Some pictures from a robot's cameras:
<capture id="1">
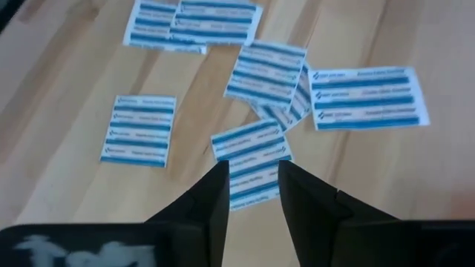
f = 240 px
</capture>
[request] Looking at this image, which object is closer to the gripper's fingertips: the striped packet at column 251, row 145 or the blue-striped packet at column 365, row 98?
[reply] The striped packet
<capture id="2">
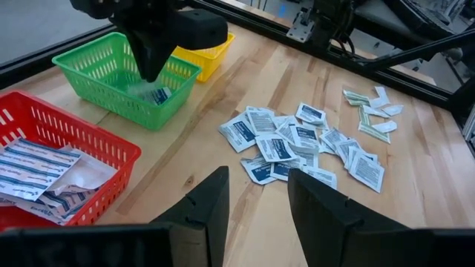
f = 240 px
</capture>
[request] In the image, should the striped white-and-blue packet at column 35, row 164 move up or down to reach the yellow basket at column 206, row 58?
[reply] Up
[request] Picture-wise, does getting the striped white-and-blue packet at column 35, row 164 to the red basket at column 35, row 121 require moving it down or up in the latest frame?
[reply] Up
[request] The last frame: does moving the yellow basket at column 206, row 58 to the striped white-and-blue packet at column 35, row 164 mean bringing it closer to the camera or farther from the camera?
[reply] Closer
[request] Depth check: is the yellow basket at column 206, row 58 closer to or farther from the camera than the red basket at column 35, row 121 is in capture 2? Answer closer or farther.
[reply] Farther
